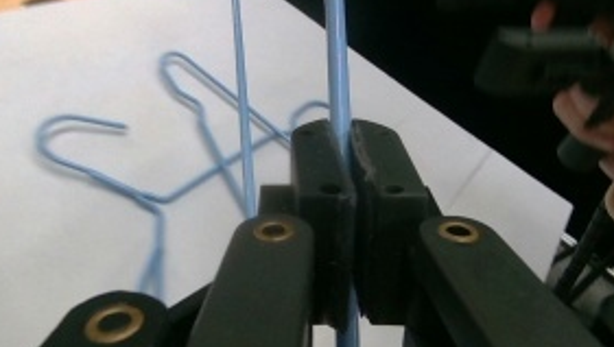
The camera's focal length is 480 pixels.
[request] As seen in the photo, which lies farther from the camera: point x=199, y=16 or point x=562, y=36?
[reply] Point x=199, y=16.
[request] As seen in the photo, which lies farther from the camera: point x=601, y=79 or point x=173, y=300?
[reply] Point x=173, y=300.
[request] As seen in the photo, which lies farther from the camera: point x=420, y=103 or point x=125, y=308?
[reply] Point x=420, y=103.
[request] Where along the depth axis is point x=154, y=153, counting from the camera? Give it in centimetres.
[reply] 35.9 cm.
